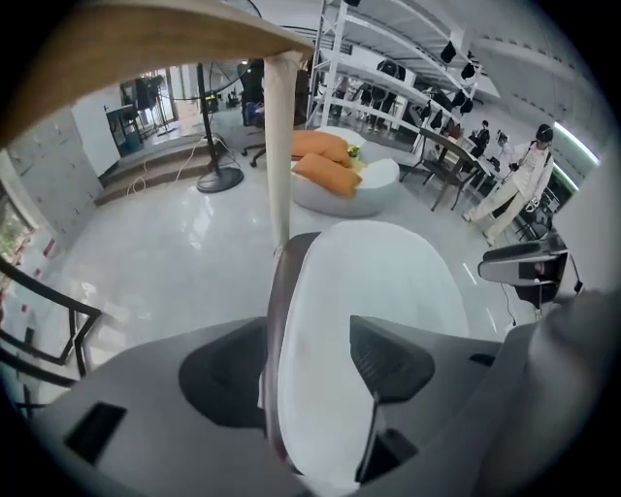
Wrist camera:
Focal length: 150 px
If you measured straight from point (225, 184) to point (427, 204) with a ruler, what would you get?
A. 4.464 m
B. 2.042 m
B. 2.042 m
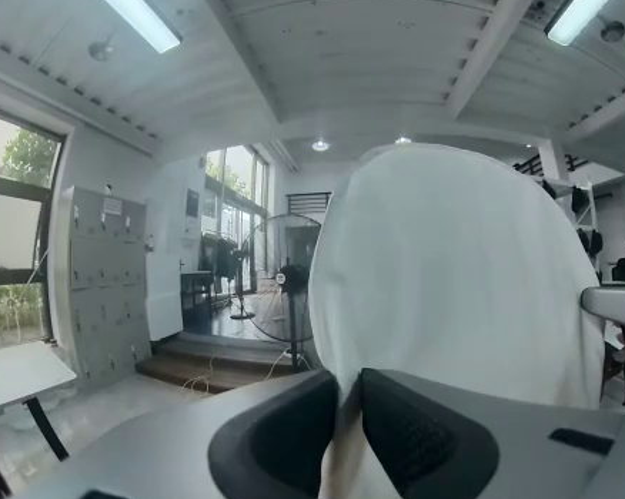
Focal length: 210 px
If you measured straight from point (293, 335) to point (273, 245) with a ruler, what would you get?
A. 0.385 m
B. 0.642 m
B. 0.642 m
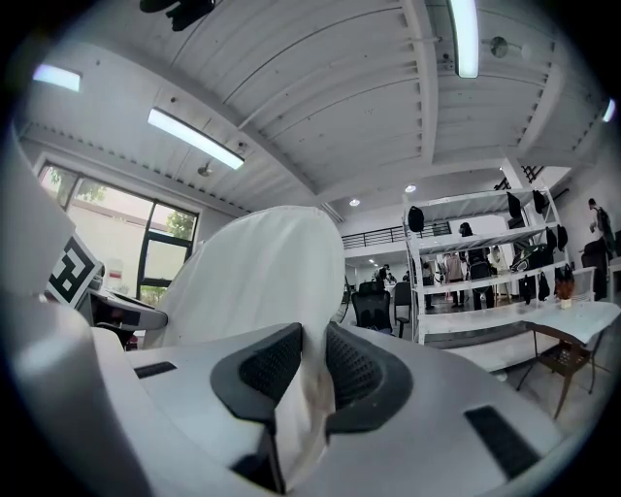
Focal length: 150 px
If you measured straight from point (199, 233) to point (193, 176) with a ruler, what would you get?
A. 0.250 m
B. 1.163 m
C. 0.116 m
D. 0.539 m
B. 1.163 m
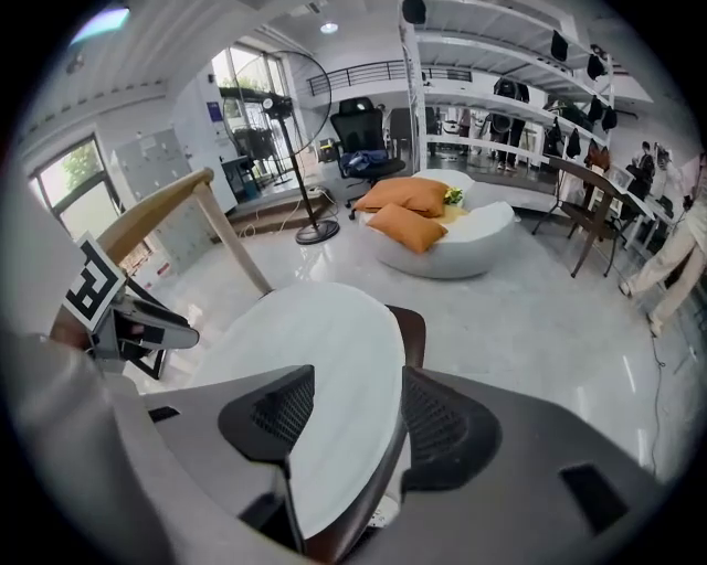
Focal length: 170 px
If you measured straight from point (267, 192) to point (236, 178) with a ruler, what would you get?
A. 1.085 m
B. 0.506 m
A. 1.085 m
